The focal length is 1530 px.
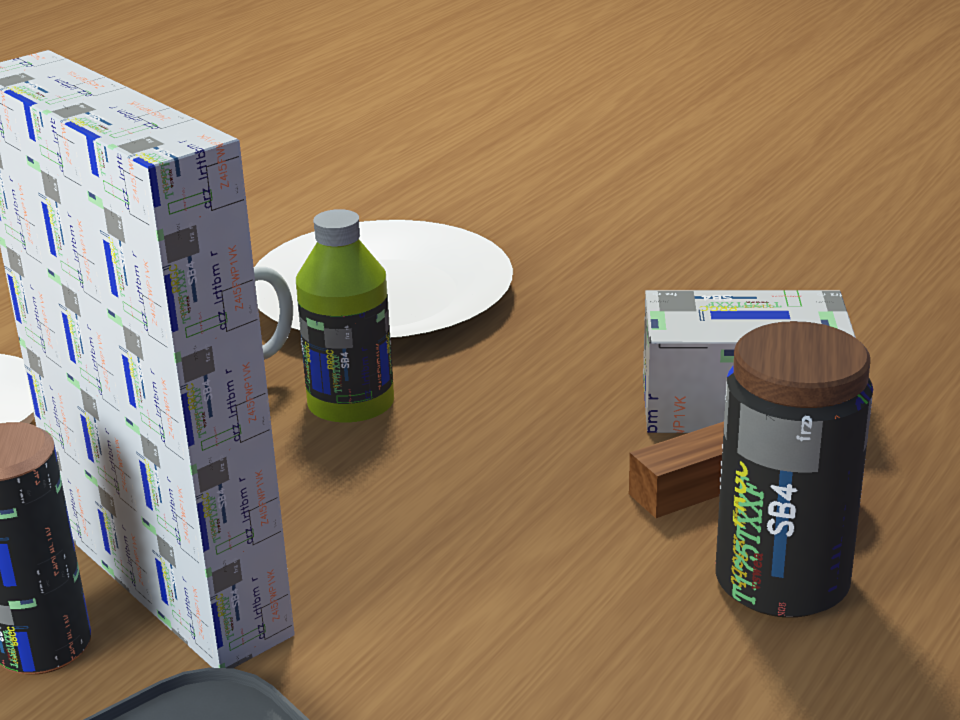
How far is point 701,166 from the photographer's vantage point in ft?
4.685

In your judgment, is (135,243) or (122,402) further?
(122,402)

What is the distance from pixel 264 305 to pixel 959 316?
0.528 meters

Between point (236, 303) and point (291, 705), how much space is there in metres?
0.212

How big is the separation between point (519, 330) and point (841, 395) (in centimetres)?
40.6

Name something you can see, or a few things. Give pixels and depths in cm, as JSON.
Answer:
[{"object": "block", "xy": [677, 471], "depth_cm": 93.5}, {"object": "jar", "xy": [792, 467], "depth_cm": 80.2}]

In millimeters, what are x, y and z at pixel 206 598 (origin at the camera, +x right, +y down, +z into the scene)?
(-144, 125, 805)

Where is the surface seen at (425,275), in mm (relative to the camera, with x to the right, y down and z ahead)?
(-44, -68, 1236)

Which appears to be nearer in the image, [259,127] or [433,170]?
[433,170]

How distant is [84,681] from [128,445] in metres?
0.132

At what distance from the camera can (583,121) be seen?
153.8cm

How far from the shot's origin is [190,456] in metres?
0.759

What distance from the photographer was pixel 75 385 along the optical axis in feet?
2.765

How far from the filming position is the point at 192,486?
768 mm

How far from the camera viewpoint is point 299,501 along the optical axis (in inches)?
38.19

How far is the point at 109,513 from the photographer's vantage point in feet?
2.861

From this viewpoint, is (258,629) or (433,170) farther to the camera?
(433,170)

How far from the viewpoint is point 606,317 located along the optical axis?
3.850 feet
